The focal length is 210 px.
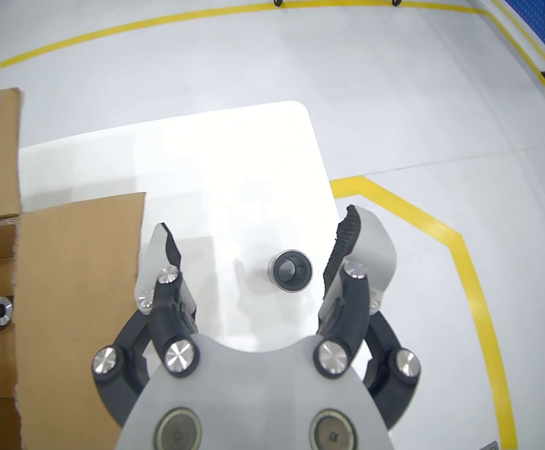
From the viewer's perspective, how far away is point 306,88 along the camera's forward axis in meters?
1.168

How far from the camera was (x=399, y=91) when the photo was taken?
1.176m

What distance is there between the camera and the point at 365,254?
86 mm

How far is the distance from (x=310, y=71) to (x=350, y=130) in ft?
1.543

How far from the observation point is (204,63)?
1203 mm

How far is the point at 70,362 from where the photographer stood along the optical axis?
130 millimetres

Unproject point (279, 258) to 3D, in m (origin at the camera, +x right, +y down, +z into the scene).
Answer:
(0.016, 0.051, 0.254)

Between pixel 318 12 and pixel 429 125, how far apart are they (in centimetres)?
113.5

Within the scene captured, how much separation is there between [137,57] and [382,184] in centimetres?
165.1

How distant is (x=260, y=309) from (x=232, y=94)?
1205 millimetres

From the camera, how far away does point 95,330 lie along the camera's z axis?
131mm

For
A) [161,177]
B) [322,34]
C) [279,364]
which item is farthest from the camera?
[322,34]

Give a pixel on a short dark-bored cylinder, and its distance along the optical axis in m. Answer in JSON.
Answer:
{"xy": [290, 272], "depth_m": 0.256}

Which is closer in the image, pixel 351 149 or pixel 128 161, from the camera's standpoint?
pixel 128 161

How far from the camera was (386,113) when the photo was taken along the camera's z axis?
3.703 feet

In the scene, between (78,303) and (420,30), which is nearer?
(78,303)

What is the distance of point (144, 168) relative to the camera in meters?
0.347

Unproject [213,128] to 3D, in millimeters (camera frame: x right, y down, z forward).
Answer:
(-98, -162, 370)
